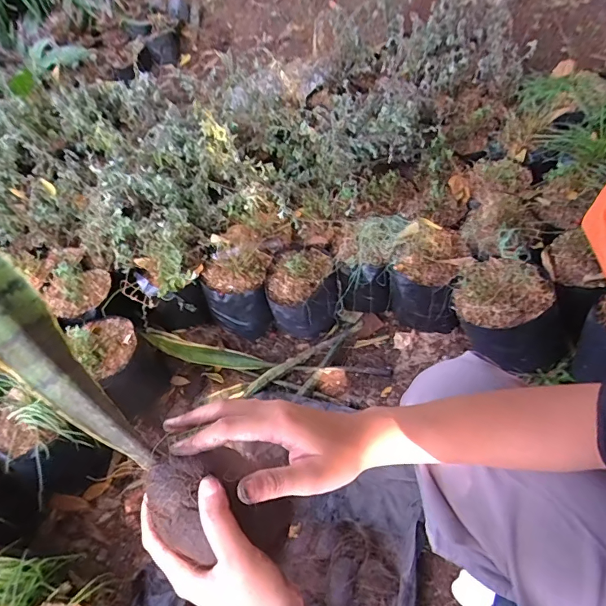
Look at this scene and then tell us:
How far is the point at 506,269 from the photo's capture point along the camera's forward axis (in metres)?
0.71

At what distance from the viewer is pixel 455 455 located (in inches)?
13.02

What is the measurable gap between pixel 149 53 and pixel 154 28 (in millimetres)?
129

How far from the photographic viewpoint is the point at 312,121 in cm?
108.1

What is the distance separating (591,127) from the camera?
84.3 cm

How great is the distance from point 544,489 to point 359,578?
0.41 metres

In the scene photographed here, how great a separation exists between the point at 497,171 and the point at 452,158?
0.12 m

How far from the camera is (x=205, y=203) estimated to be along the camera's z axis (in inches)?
37.66

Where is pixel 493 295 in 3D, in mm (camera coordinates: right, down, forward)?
(309, -12, 692)

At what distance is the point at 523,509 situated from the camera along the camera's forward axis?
371 mm

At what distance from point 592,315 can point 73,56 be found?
1.48m

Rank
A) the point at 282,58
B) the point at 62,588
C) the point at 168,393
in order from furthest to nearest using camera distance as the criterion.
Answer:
1. the point at 282,58
2. the point at 168,393
3. the point at 62,588

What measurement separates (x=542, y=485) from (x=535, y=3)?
1.38 metres

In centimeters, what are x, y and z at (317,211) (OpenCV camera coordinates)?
(3.1, -19.7, 91.5)

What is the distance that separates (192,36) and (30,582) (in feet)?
6.65

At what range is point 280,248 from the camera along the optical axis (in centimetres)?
95.6

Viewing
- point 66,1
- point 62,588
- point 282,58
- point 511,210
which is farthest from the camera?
point 66,1

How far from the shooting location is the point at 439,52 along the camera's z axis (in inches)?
42.86

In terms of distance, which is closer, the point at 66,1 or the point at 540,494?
the point at 540,494

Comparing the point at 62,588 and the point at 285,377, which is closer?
the point at 62,588

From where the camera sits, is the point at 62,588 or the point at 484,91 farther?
the point at 484,91

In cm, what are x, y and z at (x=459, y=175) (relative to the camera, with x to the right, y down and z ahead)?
(33.6, -27.5, 91.7)

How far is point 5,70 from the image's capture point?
116.6 cm
